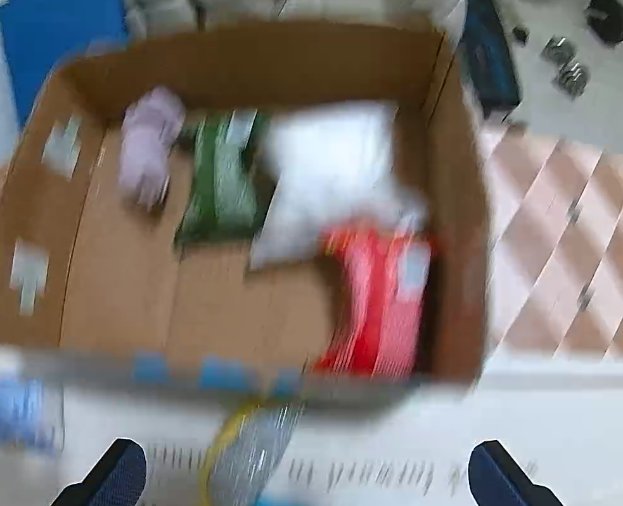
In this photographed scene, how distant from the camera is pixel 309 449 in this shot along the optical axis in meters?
0.282

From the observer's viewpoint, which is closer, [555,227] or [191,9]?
[555,227]

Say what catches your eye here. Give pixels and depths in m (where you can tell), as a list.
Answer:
- green pack (222, 182): 0.297 m
- yellow-and-silver pack (244, 459): 0.260 m
- blue mat (61, 33)
- open cardboard box (461, 231): 0.243 m
- light blue pack (20, 408): 0.269 m
- red pack (382, 299): 0.261 m

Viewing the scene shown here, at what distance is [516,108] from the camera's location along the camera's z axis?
1212mm

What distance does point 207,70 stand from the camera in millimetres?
303

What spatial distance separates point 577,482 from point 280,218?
35.6 centimetres

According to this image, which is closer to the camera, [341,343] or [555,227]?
[341,343]

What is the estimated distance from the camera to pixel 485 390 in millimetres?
288

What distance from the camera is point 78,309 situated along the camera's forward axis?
317 mm

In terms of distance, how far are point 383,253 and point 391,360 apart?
7.5 cm

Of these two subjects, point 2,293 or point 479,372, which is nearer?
point 479,372

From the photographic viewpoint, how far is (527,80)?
1.259 meters

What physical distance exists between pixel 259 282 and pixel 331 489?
0.595 ft

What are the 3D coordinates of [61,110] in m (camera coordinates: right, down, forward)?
(-0.232, -0.148, 0.296)

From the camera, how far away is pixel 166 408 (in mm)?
299

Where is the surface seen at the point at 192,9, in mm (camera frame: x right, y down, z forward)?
(-276, -605, 776)

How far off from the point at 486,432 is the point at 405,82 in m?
0.302

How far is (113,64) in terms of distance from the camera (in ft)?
0.933
